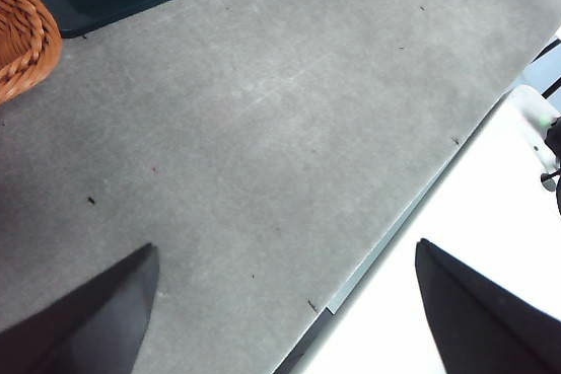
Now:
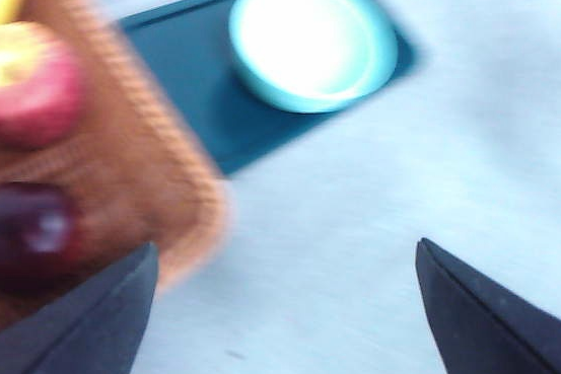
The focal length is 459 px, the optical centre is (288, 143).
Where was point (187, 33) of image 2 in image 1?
out of view
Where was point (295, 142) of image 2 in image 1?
[158, 7]
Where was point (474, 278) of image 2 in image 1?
on the gripper
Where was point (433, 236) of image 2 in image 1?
[302, 99]
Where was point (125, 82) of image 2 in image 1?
out of view
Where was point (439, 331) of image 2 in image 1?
on the gripper
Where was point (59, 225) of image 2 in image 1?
out of view
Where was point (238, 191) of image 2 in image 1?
[92, 49]
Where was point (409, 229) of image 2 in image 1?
[278, 92]
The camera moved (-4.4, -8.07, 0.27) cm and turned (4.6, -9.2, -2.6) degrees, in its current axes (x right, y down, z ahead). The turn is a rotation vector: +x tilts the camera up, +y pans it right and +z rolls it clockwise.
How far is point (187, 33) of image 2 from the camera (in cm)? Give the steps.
Same point in image 1: out of view, so can't triangulate
Estimated depth ≈ 40.0 cm
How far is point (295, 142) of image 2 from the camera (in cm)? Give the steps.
Same point in image 1: (158, 7)
Lens distortion: small
Without the rotation = (158, 7) rotated by (-4.6, 9.2, 2.6) degrees = (242, 46)
Disparity in y = 46 − 142 = -96 px
Pixels from centre = 46 − 143 = -97 px
Depth = (focal length × move down − pixels from centre × move ahead) ÷ disparity = (459 × (-8.07) − (-97) × 0.27) ÷ (-96) = (-3704.13 − (-26.19)) ÷ (-96) = -3677.94 ÷ (-96) = 38.3 cm
